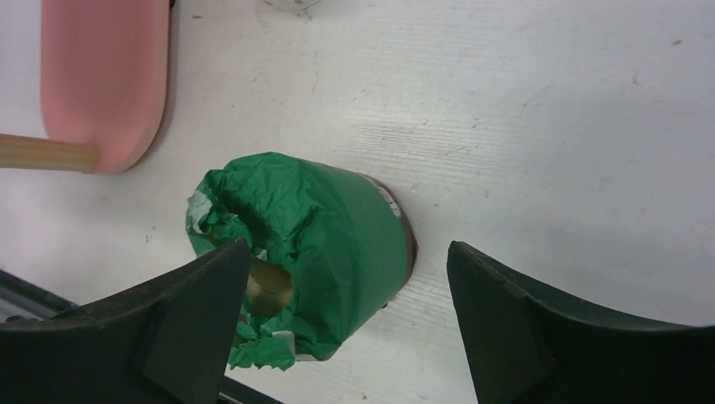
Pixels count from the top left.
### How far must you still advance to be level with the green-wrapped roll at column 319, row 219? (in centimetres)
2.4 centimetres

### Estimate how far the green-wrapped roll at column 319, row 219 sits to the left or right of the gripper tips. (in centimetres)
1.4 centimetres to the left

